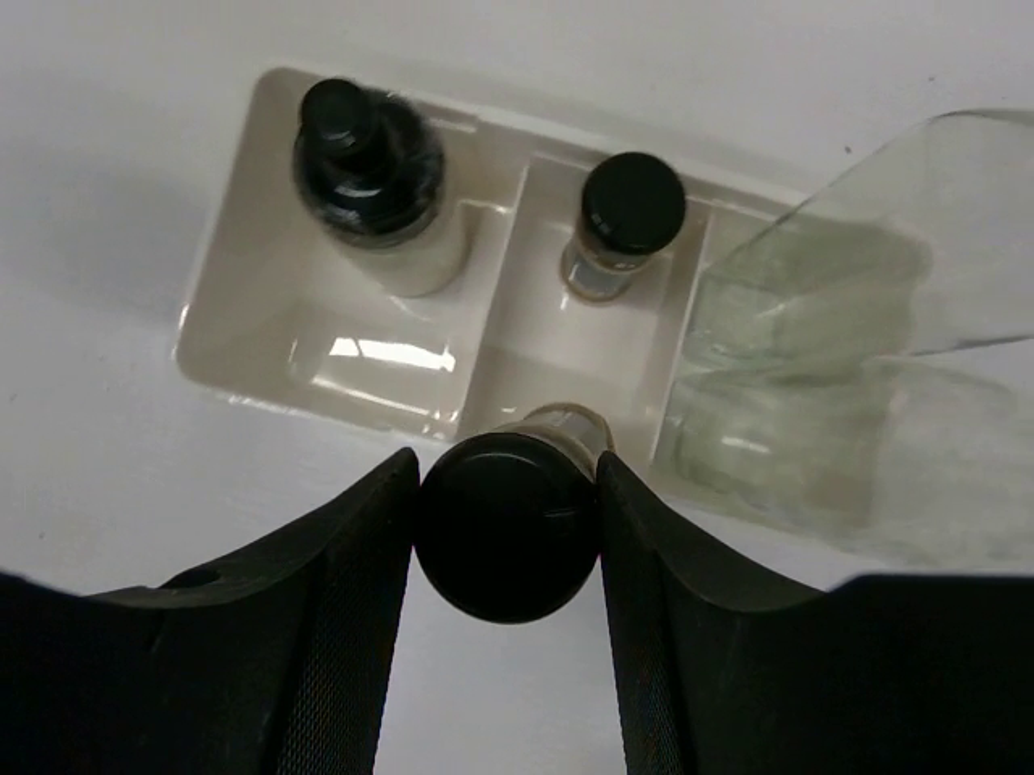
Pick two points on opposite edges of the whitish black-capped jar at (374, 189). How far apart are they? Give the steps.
True span ≈ 5.5 cm
Edges: (327, 227), (439, 137)
Span in the image = √((439 − 327)² + (227 − 137)²) = 144 px
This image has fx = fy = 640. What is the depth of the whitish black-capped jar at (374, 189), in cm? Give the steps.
Distance = focal length × true span ÷ span in the image = 640 × 5.5 ÷ 144 = 24.4 cm
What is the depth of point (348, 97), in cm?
20.4
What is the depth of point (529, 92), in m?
0.355
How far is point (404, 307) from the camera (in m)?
0.345
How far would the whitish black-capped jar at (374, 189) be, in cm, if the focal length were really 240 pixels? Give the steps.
Distance = focal length × true span ÷ span in the image = 240 × 5.5 ÷ 144 = 9.2 cm
